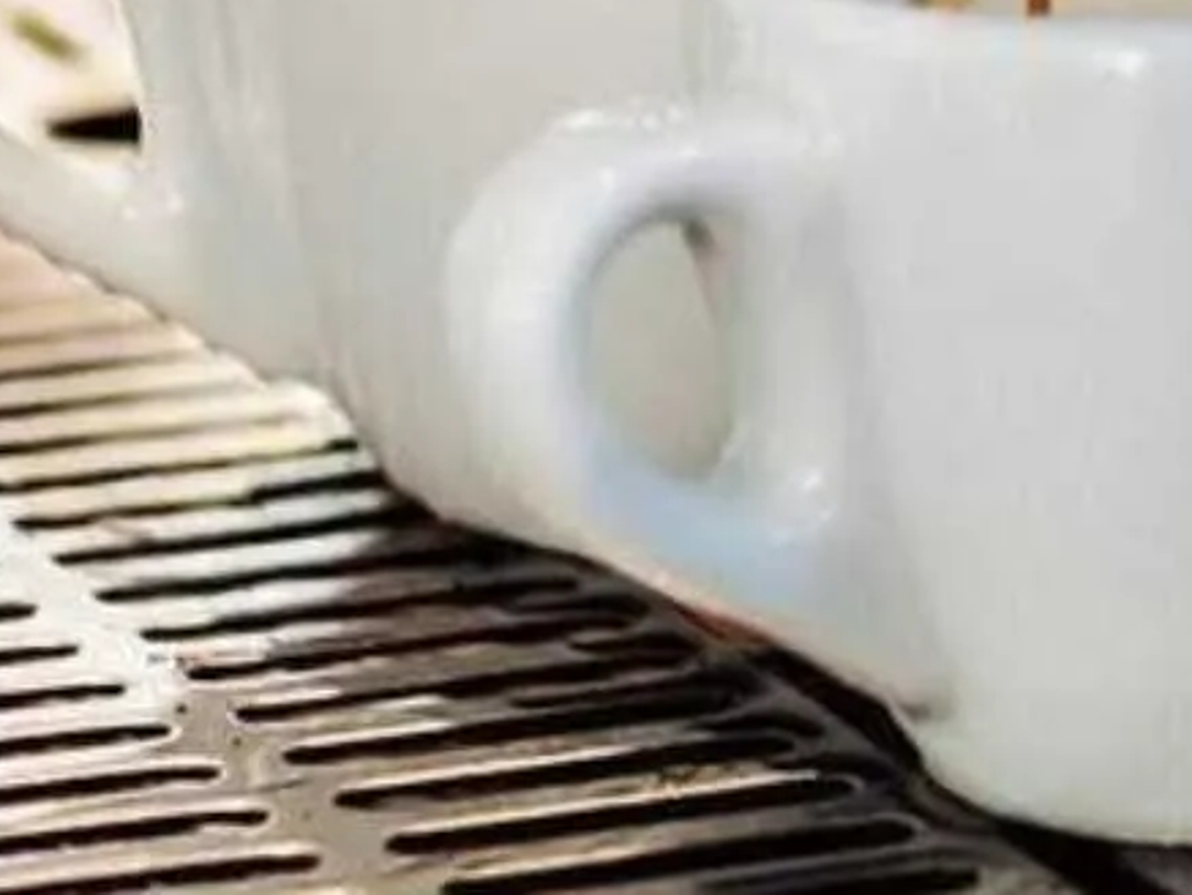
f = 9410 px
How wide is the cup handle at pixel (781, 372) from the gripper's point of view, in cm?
2.4 cm

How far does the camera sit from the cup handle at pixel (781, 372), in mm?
594 mm

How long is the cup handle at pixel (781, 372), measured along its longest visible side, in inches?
1.7 in

